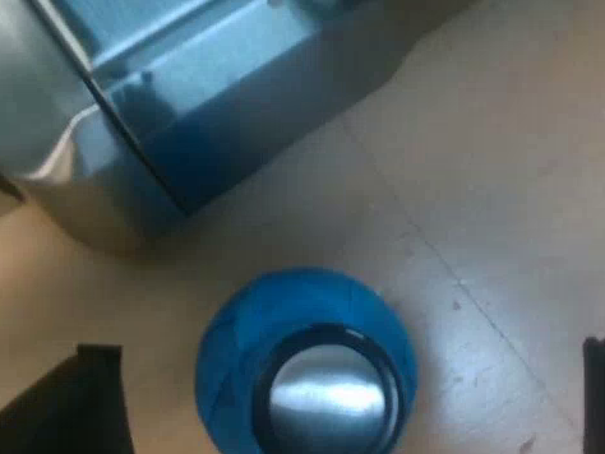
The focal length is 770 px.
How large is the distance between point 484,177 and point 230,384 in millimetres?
84

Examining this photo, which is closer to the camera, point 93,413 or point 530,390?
point 93,413

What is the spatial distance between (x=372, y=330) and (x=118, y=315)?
61 millimetres

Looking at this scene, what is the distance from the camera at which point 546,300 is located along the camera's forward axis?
0.632 ft

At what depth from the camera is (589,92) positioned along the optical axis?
7.96 inches

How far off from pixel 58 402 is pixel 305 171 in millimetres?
107

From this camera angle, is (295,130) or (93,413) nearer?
(93,413)

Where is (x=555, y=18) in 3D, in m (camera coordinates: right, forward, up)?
(0.068, 0.205, 0.056)

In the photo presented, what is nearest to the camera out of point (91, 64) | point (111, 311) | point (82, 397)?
point (82, 397)

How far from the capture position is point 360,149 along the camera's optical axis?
19.6cm

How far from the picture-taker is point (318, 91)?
0.17 meters

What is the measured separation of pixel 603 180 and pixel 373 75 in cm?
6.8

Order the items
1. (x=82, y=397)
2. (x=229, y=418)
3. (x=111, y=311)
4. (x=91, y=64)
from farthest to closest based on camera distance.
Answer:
(x=111, y=311), (x=229, y=418), (x=91, y=64), (x=82, y=397)

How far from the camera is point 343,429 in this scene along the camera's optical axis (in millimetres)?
117

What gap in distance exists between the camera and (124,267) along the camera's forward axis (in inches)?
7.39

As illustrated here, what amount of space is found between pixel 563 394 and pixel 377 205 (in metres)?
0.07

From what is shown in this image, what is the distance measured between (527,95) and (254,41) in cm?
8.9

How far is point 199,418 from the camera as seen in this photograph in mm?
169

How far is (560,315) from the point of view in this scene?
19.2 centimetres

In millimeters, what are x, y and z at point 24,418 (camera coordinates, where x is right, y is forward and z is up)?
(-33, 95, -23)

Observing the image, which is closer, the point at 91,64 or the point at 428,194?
the point at 91,64

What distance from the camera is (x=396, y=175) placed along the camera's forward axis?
195 mm

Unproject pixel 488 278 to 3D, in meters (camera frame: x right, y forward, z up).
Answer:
(0.047, 0.193, -0.013)
